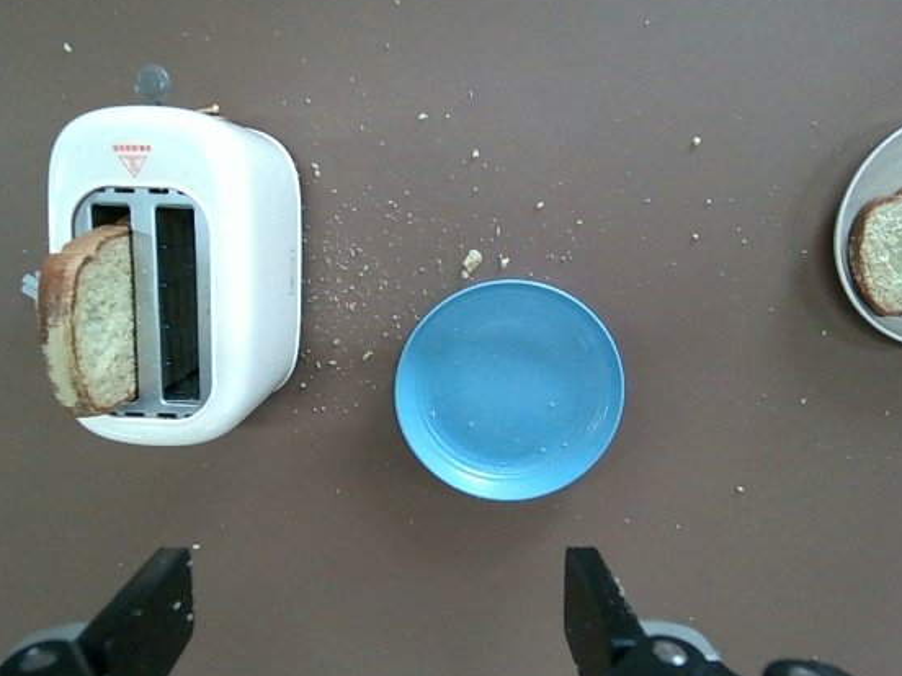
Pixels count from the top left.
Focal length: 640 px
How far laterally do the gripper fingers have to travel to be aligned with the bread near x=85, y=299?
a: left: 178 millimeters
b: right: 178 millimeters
a
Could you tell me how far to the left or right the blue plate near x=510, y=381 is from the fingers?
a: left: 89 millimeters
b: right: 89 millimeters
b
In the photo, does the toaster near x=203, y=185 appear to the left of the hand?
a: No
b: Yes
b
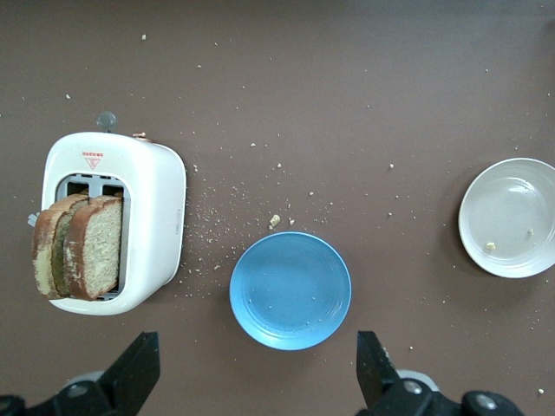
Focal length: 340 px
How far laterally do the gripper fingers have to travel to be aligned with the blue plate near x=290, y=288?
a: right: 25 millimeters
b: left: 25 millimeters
a
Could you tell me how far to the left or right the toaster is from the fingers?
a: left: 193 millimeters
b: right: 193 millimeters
a
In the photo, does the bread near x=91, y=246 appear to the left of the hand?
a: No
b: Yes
b
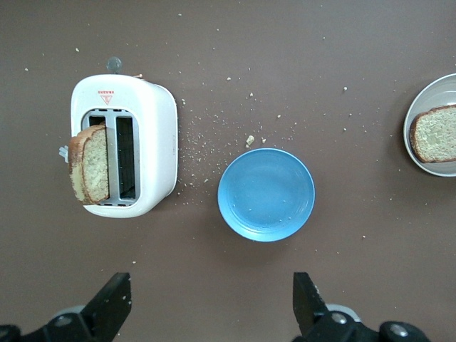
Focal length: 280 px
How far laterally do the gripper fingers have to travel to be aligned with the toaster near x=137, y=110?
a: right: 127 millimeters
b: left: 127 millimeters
b
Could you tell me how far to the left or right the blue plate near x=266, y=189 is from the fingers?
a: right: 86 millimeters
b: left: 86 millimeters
a
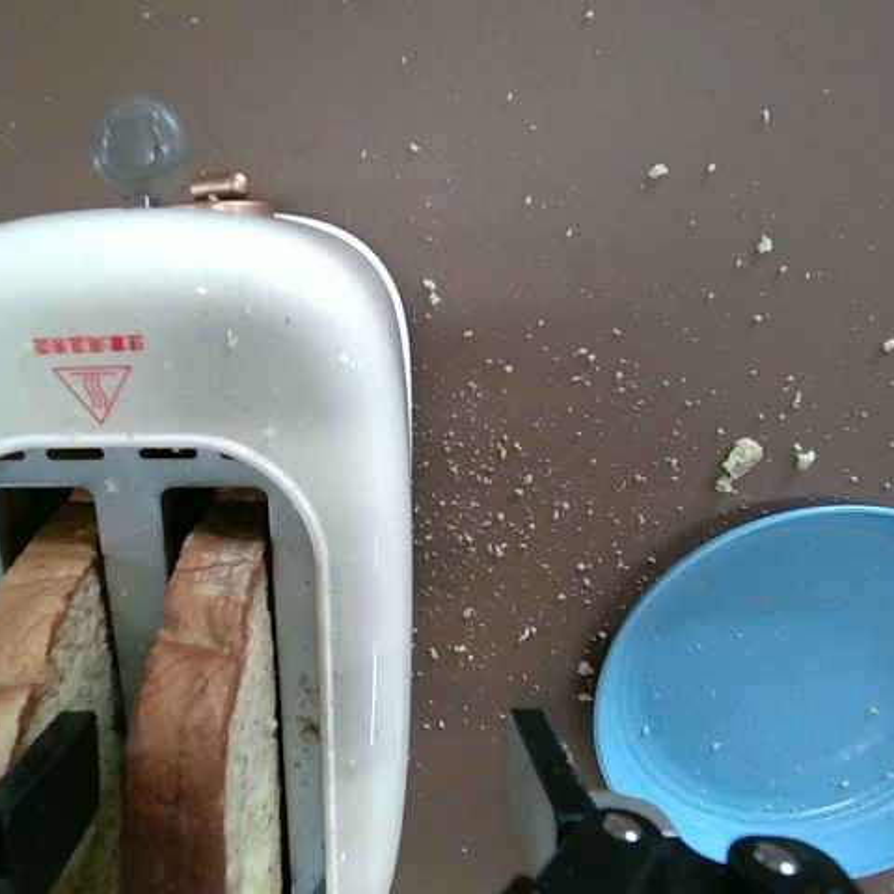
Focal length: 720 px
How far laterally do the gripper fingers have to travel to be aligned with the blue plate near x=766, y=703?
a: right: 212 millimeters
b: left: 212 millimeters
a
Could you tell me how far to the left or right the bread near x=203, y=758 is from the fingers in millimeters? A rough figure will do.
Left: 17 millimeters
